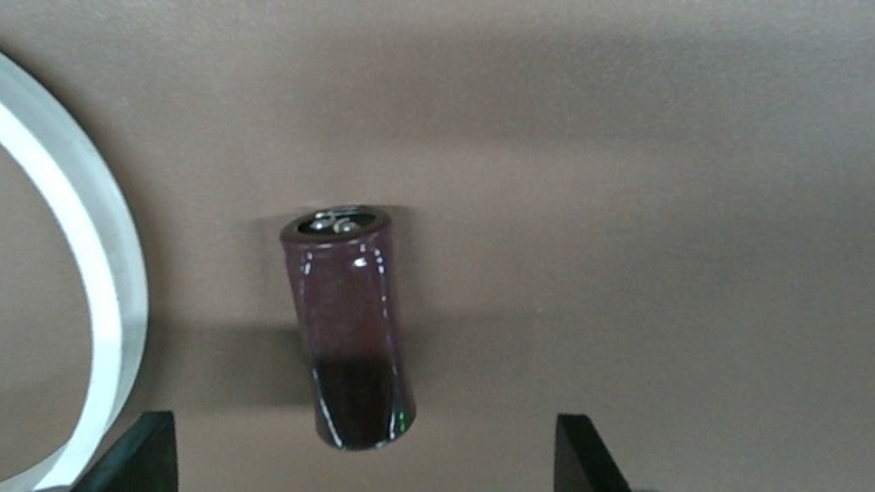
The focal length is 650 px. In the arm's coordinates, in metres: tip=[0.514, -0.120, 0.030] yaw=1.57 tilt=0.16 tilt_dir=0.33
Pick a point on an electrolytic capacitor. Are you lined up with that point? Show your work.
Electrolytic capacitor: at (352, 326)
Where the gripper would land: (365, 426)
Error right in the image ≈ -0.002 m
Error up in the image ≈ 0.029 m
Image right, in the arm's axes = (cos(yaw), sin(yaw)) = (cos(1.57), sin(1.57)) = (0.001, 1.000)
Image up, in the arm's axes = (-sin(yaw), cos(yaw)) = (-1.000, 0.001)
Move = error right * image right + error up * image up = -0.002 * (0.001, 1.000) + 0.029 * (-1.000, 0.001) = (-0.029, -0.002) m
Goal = tip + move = (0.514, -0.120) + (-0.029, -0.002) = (0.485, -0.122) m
Length of the move = sqrt((-0.029)^2 + (-0.002)^2) = 0.029 m
Lined up (within 0.02 m)? 0.029 >= 0.02, so no
